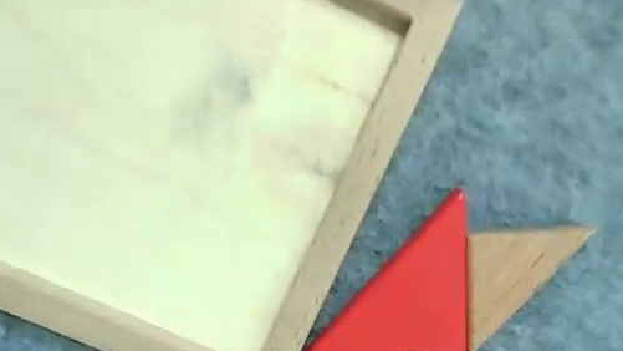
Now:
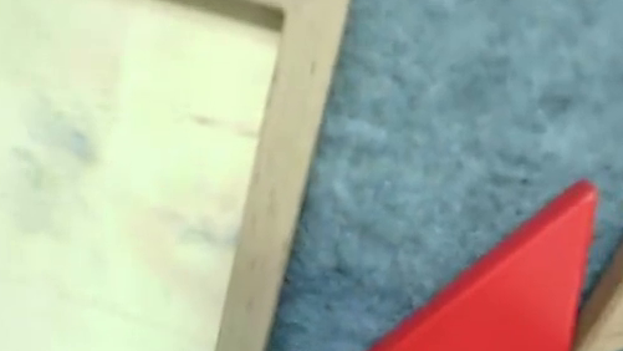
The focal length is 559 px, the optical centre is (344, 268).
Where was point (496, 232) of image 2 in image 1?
[450, 172]
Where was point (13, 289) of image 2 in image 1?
[84, 106]
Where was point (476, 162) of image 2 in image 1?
[449, 117]
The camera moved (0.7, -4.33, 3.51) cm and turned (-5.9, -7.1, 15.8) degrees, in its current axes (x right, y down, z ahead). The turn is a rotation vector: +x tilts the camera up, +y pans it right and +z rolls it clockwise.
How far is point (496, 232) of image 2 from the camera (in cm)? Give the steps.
In image 1: (450, 172)
Lens distortion: small
With the camera's turn undone = (450, 172) rotated by (5.9, 7.1, -15.8) degrees = (486, 72)
Disparity in y = 72 - 232 = -160 px
Pixels from centre = 72 - 268 = -196 px
Depth = (focal length * move down - pixels from centre * move ahead) / disparity = (559 * (-4.33) - (-196) * 3.51) / (-160) = (-2420.47 - (-687.96)) / (-160) = -1732.51 / (-160) = 10.8 cm
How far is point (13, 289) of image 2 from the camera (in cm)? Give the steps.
In image 1: (84, 106)
Lens distortion: small
With the camera's turn undone = (84, 106) rotated by (5.9, 7.1, -15.8) degrees = (117, 120)
Disparity in y = 120 - 289 = -169 px
Pixels from centre = 120 - 268 = -148 px
Depth = (focal length * move down - pixels from centre * move ahead) / disparity = (559 * (-4.33) - (-148) * 3.51) / (-169) = (-2420.47 - (-519.48)) / (-169) = -1900.99 / (-169) = 11.2 cm
